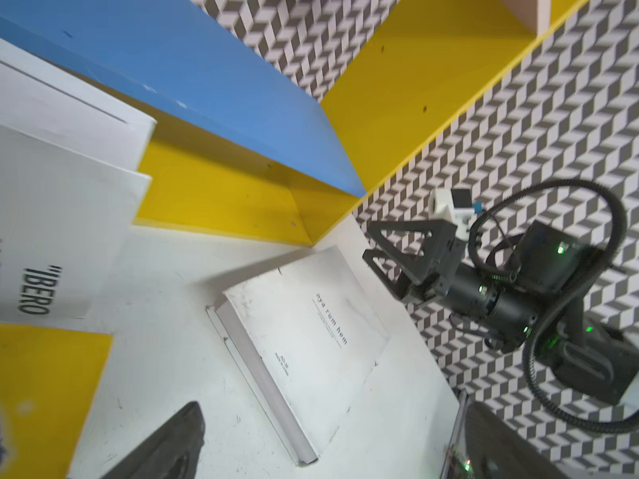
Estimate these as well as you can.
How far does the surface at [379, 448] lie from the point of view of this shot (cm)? Roughly 35.6 cm from the viewpoint.
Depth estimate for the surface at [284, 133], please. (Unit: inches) Roughly 12.7 in from the viewpoint.
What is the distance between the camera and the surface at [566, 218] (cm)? It's roughly 54.8 cm from the lens.
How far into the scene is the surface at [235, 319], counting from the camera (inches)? It's about 10.8 in away.
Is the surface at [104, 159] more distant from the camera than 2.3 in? Yes.
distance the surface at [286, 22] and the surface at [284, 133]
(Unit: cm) The distance is about 29.2 cm.
